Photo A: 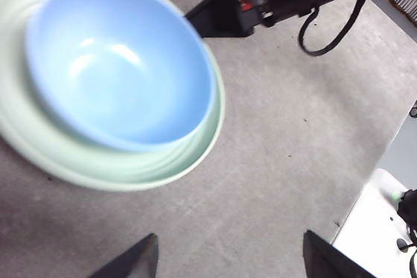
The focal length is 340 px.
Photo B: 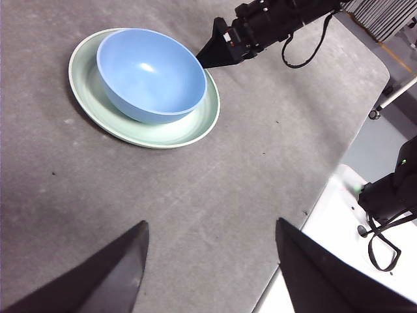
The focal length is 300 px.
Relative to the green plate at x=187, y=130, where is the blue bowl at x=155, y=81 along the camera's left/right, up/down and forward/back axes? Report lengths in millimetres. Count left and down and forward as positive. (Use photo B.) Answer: 48, -74, 22
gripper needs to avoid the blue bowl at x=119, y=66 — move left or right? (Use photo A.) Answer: right
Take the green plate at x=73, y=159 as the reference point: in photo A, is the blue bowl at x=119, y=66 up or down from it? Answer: up
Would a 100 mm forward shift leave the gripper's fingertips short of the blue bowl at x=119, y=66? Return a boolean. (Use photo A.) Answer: true
